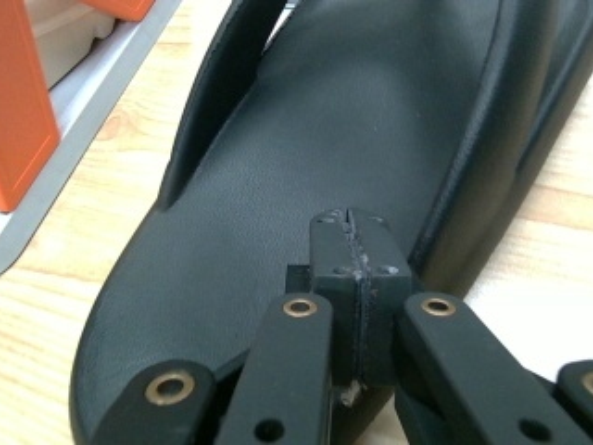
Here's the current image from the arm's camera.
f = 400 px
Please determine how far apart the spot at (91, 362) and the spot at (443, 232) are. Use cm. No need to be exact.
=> ~11 centimetres
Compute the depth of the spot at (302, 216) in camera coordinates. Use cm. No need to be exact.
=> ~13 centimetres
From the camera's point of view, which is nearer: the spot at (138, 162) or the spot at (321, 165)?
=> the spot at (321, 165)
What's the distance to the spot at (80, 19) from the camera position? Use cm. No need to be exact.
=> ~19 centimetres
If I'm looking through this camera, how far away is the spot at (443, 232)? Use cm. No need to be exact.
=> ~8 centimetres
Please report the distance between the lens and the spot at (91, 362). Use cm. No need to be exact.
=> ~12 centimetres
